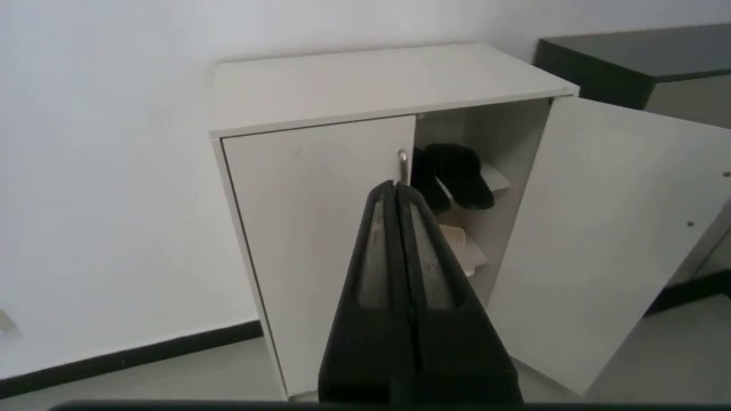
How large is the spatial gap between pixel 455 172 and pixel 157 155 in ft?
1.79

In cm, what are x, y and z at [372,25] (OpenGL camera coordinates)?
(1.5, 32.3, -65.7)

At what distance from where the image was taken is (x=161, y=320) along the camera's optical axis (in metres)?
0.91

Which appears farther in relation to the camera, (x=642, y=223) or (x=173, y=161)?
(x=173, y=161)

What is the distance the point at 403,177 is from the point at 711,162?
381 mm

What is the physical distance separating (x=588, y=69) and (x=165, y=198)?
0.82 metres

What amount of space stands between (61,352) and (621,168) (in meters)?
1.21

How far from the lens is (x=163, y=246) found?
792 mm

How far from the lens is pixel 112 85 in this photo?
1.951 feet

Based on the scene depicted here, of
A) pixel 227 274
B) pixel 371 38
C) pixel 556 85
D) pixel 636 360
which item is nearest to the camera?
pixel 556 85

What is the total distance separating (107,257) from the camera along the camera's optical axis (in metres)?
0.77

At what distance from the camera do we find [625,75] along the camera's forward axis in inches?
23.66

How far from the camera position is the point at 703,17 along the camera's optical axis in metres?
0.85

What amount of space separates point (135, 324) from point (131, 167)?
438mm

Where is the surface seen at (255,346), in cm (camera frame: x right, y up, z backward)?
(-29.7, -37.4, -102.1)

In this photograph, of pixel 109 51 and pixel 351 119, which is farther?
pixel 109 51

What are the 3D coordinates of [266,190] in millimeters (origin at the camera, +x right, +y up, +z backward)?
(-117, 23, -451)

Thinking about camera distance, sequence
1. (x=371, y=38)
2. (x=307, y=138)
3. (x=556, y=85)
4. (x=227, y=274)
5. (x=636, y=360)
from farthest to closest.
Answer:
(x=636, y=360), (x=227, y=274), (x=371, y=38), (x=556, y=85), (x=307, y=138)

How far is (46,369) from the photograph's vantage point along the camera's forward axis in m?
0.90

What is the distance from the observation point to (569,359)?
2.484ft

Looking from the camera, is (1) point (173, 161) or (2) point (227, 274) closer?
(1) point (173, 161)

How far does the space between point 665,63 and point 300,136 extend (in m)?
0.62

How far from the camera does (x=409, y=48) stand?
677mm
